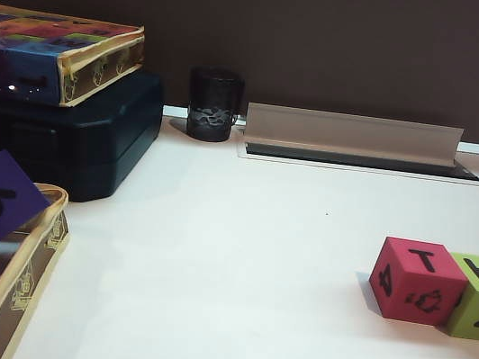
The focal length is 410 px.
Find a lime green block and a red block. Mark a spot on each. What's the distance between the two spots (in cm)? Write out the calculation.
Lime green block: pixel (469, 321), depth ≈ 32.4 cm
Red block: pixel (417, 281), depth ≈ 32.2 cm
Difference in the image plane ≈ 5.3 cm
Depth difference = 32.4 − 32.2 = 0.2 cm
Straight-line distance = √(difference in the image plane² + depth difference²) = √(5.3² + 0.2²) = 5.3 cm
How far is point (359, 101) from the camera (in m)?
0.703
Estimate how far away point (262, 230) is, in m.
0.441
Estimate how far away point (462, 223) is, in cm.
51.1
